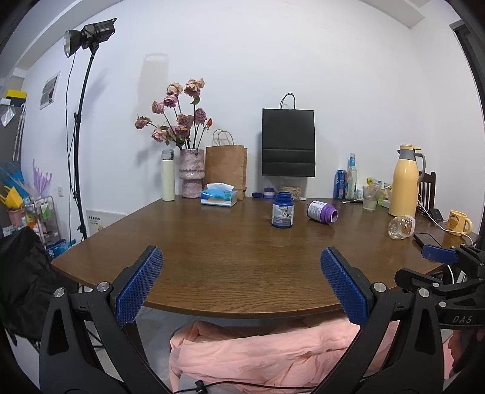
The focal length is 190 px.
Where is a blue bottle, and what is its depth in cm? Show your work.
Position in the image: (283, 205)
Edges: (272, 209), (293, 210)
Apparent span = sqrt((293 - 272)^2 + (210 - 209)^2) = 21 px
Physical span ≈ 6.0 cm
Distance from the camera = focal length * physical span / apparent span = 190 * 6.0 / 21 = 54.3 cm
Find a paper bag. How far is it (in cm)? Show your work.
Position in the image: (226, 161)
Edges: (205, 166), (246, 167)
Apparent span = sqrt((246 - 205)^2 + (167 - 166)^2) = 41 px
Physical span ≈ 20.8 cm
Distance from the camera = focal length * physical span / apparent span = 190 * 20.8 / 41 = 96.4 cm
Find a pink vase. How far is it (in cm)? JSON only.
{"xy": [191, 170], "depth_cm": 85.7}
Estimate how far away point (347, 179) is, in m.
0.927
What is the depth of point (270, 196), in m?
0.937
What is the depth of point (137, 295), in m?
0.069
